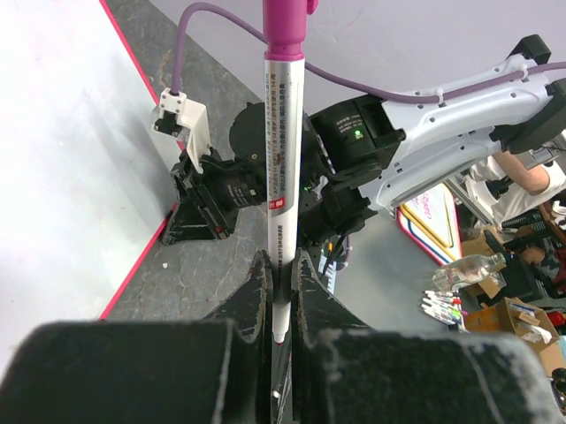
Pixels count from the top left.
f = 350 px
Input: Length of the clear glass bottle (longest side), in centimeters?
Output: In the real world, the longest dimension of the clear glass bottle is about 16.7 cm.
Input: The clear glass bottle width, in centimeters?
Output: The physical width of the clear glass bottle comes out to 6.1 cm.
